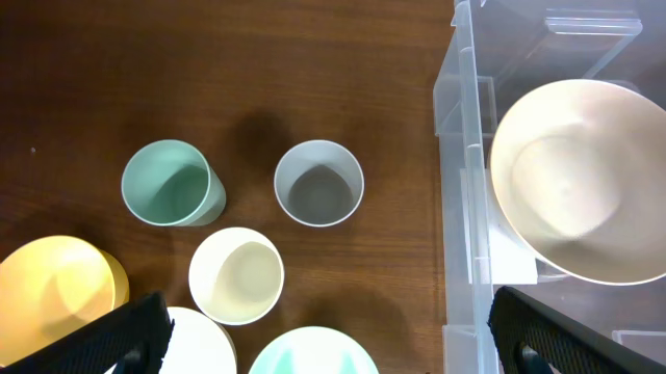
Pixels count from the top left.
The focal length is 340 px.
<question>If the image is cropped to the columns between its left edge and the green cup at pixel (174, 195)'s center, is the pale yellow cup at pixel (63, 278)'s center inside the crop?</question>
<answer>yes</answer>
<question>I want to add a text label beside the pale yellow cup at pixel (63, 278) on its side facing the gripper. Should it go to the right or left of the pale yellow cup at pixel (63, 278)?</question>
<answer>right</answer>
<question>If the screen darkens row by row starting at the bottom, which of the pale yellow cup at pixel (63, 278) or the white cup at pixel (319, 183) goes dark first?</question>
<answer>the pale yellow cup</answer>
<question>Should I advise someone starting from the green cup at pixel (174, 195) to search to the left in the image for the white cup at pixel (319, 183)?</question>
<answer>no</answer>
